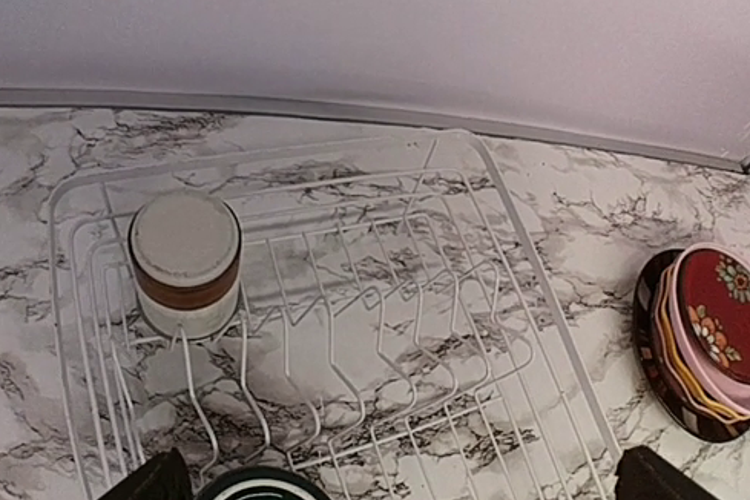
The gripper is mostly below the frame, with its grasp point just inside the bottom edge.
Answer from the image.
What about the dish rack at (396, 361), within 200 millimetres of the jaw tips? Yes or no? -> no
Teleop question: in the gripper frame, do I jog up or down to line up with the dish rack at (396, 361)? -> down
